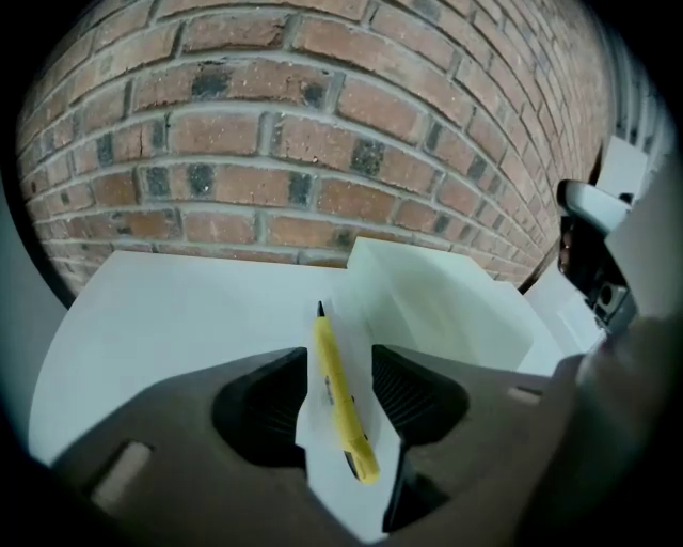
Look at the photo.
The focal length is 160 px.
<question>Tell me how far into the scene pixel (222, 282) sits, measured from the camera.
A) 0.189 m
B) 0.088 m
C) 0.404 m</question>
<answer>A</answer>
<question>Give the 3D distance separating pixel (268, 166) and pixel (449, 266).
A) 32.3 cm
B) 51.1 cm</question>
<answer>A</answer>
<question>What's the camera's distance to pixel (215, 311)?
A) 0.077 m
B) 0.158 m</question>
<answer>B</answer>
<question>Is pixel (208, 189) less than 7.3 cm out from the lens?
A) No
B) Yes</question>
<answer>A</answer>
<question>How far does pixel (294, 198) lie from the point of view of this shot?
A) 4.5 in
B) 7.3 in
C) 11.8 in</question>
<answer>B</answer>
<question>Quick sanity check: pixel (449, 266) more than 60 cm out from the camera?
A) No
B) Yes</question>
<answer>A</answer>
